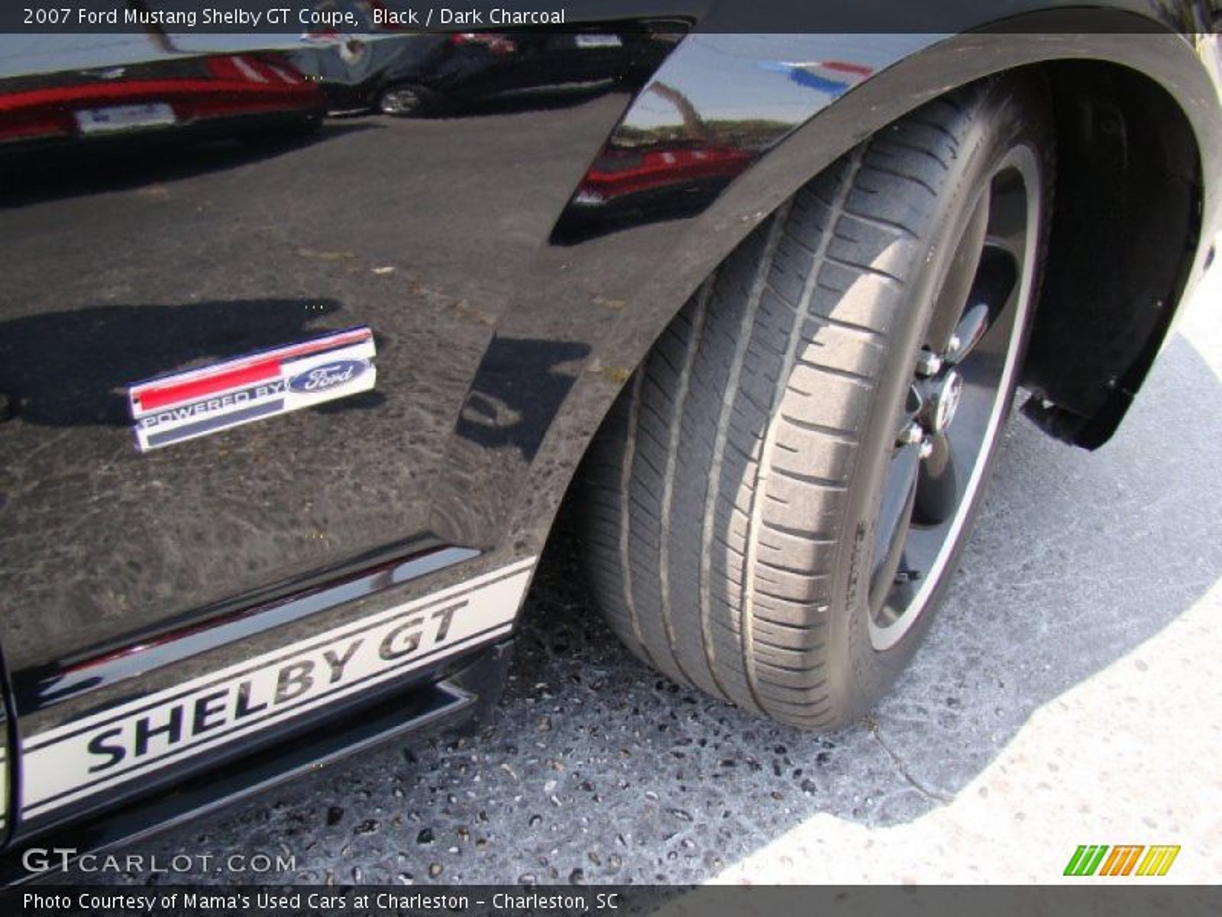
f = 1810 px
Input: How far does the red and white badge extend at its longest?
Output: ~15 cm
